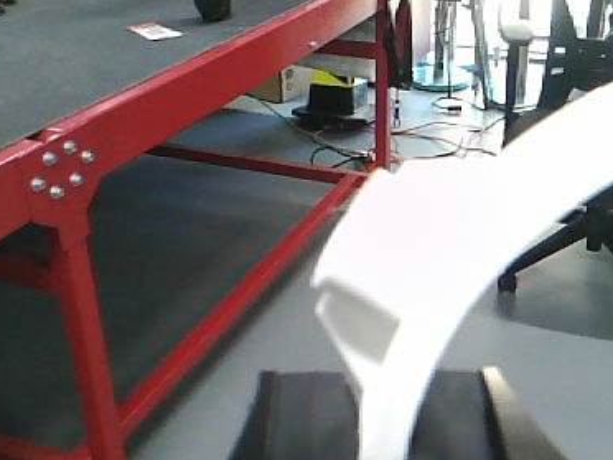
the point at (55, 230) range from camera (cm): 116
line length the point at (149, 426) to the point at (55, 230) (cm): 72
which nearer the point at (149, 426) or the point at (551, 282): point at (149, 426)
